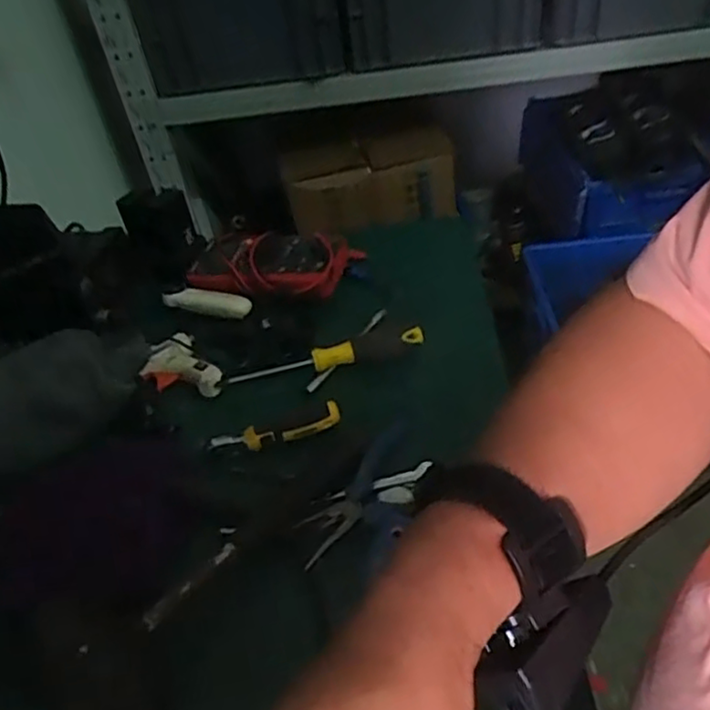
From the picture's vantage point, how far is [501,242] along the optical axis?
191.8 centimetres

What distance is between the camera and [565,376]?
292 millimetres

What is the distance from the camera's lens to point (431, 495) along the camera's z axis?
10.81 inches

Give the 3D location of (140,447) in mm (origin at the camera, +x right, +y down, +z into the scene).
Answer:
(-201, 87, 616)

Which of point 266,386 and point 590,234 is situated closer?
point 266,386

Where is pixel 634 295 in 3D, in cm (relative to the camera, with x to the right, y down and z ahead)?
(13.2, -2.8, 31.0)

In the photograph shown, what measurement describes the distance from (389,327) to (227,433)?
8.02 inches

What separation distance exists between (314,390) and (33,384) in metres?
0.28

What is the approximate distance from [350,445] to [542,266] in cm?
128.6

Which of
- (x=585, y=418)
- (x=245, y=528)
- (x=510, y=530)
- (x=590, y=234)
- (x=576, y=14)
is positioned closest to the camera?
(x=510, y=530)

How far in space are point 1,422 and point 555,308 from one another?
58.23 inches

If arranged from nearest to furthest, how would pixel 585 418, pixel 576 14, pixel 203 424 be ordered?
pixel 585 418
pixel 203 424
pixel 576 14

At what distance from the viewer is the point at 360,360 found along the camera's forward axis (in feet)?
2.18

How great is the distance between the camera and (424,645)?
0.22 m

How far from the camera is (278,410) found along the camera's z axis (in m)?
0.62

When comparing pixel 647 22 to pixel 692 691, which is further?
pixel 647 22

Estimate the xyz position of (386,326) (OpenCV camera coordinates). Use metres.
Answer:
(0.033, -0.030, 0.696)

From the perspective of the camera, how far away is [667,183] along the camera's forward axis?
169.6 centimetres

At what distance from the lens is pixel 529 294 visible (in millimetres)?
1762

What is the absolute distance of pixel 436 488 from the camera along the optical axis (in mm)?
274

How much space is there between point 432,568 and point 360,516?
0.28 m

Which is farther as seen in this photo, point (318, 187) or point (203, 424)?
point (318, 187)

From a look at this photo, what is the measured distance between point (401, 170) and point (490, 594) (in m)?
1.59
